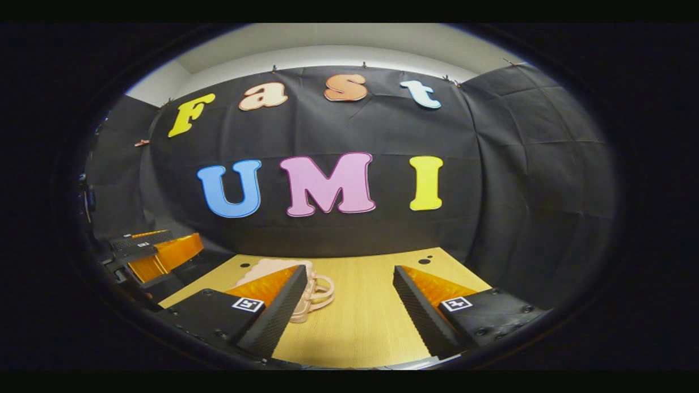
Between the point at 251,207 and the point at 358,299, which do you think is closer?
the point at 358,299

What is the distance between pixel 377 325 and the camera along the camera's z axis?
0.334m

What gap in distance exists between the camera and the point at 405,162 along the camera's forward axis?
69.2 cm

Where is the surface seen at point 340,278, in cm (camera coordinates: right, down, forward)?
(-3.4, 37.3, 62.3)

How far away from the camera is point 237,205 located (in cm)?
67.8

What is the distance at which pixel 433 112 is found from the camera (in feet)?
2.143

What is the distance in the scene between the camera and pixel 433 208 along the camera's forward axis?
74.0 cm

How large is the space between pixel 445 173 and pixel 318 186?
0.581 meters

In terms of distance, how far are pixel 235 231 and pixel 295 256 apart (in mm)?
349

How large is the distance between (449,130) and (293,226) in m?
0.917

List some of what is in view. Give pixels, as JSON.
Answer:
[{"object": "double handle", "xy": [316, 296]}, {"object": "suitcase", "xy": [270, 267]}]

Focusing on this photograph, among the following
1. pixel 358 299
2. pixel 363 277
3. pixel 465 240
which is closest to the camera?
pixel 358 299

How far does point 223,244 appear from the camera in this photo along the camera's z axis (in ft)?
2.354

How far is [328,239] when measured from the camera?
29.19 inches

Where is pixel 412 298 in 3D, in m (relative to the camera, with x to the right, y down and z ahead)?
(0.043, 0.075, 0.088)

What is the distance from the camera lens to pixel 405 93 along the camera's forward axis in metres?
0.628

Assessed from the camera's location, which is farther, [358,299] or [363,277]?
[363,277]

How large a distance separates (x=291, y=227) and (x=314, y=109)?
594 mm
